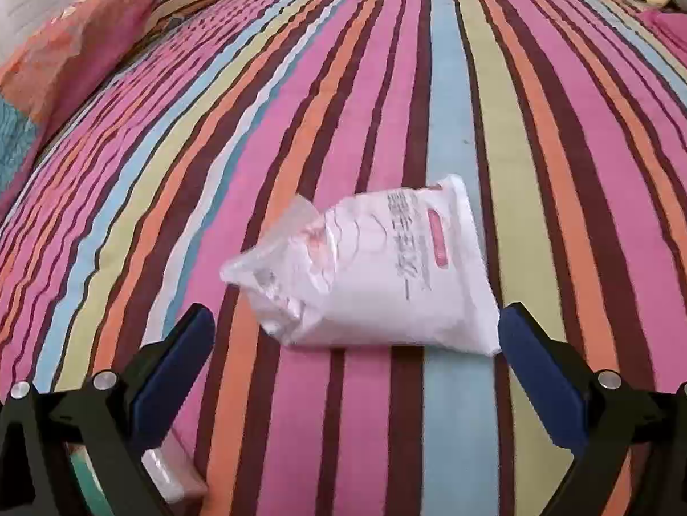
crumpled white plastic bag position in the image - [375, 279]
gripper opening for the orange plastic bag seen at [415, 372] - Not in frame
